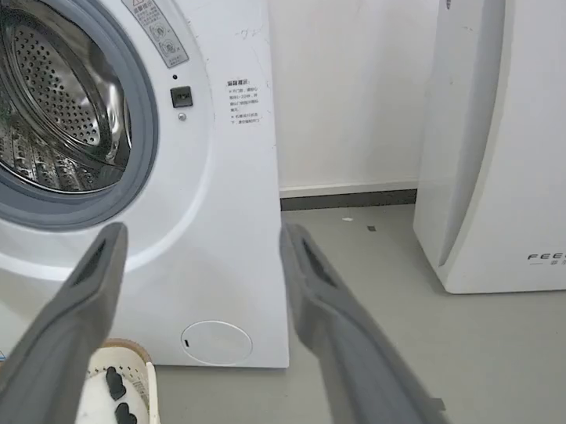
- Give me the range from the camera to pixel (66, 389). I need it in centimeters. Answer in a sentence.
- From where the picture was taken, pixel (66, 389) is about 6.1 centimeters away.
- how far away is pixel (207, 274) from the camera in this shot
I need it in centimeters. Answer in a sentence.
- Pixel (207, 274) is at a depth of 52.6 centimeters.
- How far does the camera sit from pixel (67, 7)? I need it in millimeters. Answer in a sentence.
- Pixel (67, 7) is at a depth of 346 millimeters.
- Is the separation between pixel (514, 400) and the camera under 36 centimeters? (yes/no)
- no
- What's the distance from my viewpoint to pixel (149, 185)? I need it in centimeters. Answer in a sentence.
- Along the camera's viewing axis, pixel (149, 185) is 46.9 centimeters out.
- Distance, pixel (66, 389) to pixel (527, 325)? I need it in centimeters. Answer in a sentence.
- Going straight from pixel (66, 389) to pixel (527, 325) covers 84.0 centimeters.
